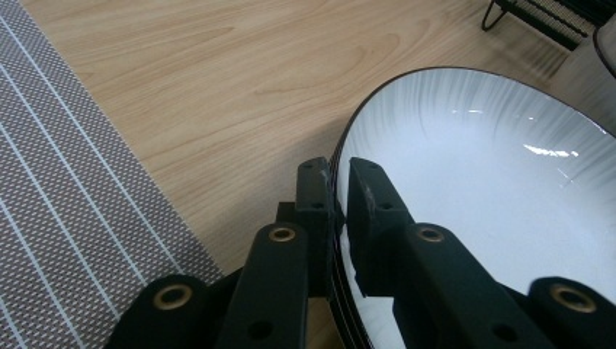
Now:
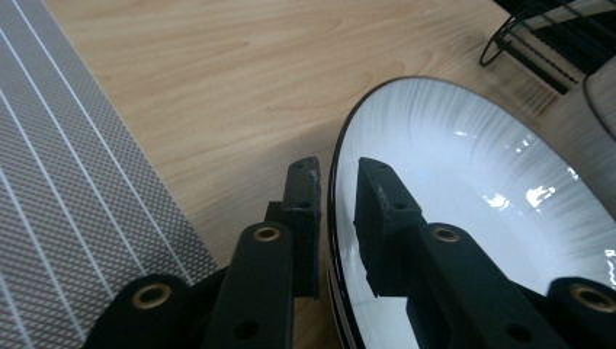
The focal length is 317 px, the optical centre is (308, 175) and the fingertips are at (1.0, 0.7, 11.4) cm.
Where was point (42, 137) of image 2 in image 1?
[25, 138]
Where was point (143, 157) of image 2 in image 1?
[130, 154]
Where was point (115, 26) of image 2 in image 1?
[95, 23]
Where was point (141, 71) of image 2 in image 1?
[123, 65]
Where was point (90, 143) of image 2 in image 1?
[74, 141]
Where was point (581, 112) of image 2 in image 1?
[593, 66]
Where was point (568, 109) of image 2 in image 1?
[578, 65]
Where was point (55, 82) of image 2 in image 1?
[37, 83]
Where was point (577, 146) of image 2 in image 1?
[593, 100]
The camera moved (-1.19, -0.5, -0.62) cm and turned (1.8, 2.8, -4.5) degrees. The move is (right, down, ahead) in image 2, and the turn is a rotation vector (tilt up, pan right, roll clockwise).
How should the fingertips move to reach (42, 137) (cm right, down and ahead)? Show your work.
Same point in image 1: (25, 138)
Lens distortion: small
With the camera's turn undone = (25, 138) rotated by (-1.8, -2.8, 4.5) degrees = (1, 123)
Disparity in x = 1 − 42 = -41 px
Pixels from centre = 1 − 308 = -307 px
Depth = (focal length × move right − pixels from centre × move ahead) / disparity = (317 × (-1.19) − (-307) × (-0.62)) / (-41) = (-377.23 − 190.34) / (-41) = -567.57 / (-41) = 13.8 cm
Right of the camera = (x − centre x) × depth / focal length = (42 − 308) × 13.8 / 317 = -11.6 cm
Down from the camera = (y − centre y) × depth / focal length = (137 − 175) × 13.8 / 317 = -1.7 cm
Offset = (right, down, depth) − fingertips = (-11.6, -1.7, 13.8) − (1.0, 0.7, 11.4) = (-12.6, -2.4, 2.4) cm
Is that point where the fingertips would close? no
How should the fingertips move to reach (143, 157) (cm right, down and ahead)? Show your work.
Same point in image 1: (130, 154)
Lens distortion: small
With the camera's turn undone = (130, 154) rotated by (-1.8, -2.8, 4.5) degrees = (111, 149)
Disparity in x = 111 − 143 = -32 px
Pixels from centre = 111 − 308 = -197 px
Depth = (focal length × move right − pixels from centre × move ahead) / disparity = (317 × (-1.19) − (-197) × (-0.62)) / (-32) = (-377.23 − 122.14) / (-32) = -499.37 / (-32) = 15.6 cm
Right of the camera = (x − centre x) × depth / focal length = (143 − 308) × 15.6 / 317 = -8.1 cm
Down from the camera = (y − centre y) × depth / focal length = (157 − 175) × 15.6 / 317 = -0.9 cm
Offset = (right, down, depth) − fingertips = (-8.1, -0.9, 15.6) − (1.0, 0.7, 11.4) = (-9.1, -1.6, 4.2) cm
Is that point where the fingertips would close? no
